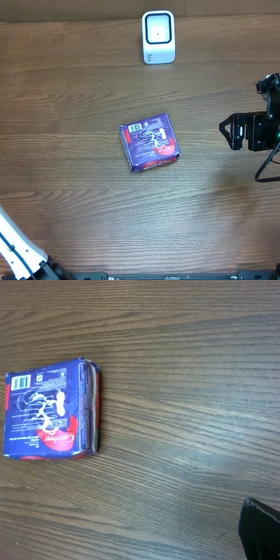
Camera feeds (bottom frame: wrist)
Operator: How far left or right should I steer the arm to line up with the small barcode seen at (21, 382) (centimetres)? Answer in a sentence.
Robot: For the fingers to line up with the small barcode seen at (21, 382), the hand should shift 12.9 cm to the left.
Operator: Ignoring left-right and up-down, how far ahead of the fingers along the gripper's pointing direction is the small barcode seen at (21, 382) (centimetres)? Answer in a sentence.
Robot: In the gripper's forward direction, the gap from the tips to the small barcode seen at (21, 382) measures 25.5 cm.
